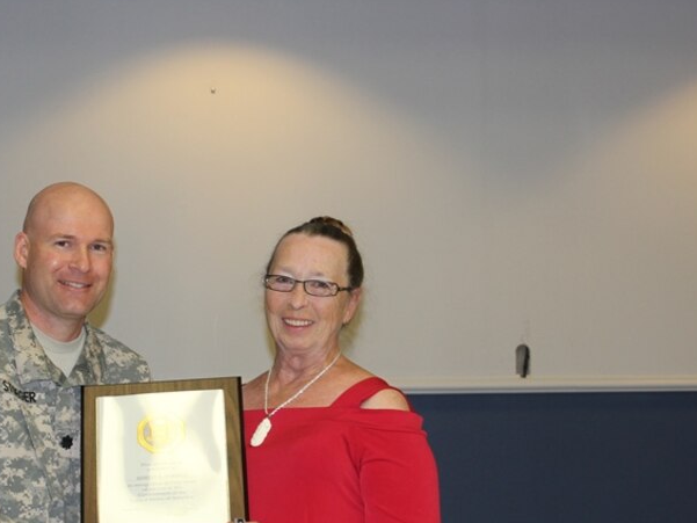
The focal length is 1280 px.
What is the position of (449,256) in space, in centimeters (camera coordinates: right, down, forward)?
(37, -2, 472)

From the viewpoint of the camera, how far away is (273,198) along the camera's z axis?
183 inches

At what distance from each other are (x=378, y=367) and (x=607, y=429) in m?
0.88

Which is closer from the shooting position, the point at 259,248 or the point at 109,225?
the point at 109,225

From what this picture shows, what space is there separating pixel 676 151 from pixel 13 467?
3.31m

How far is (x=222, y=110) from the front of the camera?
15.3 feet

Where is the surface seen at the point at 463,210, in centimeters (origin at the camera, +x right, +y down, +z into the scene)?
(42, -19, 475)

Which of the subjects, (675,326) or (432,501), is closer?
(432,501)

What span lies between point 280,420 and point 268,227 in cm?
238

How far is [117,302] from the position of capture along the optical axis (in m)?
4.55

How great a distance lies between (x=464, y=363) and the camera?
4.70m

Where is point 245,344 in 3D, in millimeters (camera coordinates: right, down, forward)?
(-373, 302, 4601)

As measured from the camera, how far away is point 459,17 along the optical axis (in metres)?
4.79

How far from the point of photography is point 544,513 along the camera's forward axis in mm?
4736

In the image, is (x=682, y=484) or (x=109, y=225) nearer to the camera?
(x=109, y=225)

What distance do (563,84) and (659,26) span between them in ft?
1.40

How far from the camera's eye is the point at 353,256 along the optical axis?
7.83ft

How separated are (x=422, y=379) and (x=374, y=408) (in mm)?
2425

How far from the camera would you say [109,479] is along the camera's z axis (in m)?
2.18

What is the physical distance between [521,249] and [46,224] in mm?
2699

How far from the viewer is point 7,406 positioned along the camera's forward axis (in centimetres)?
222
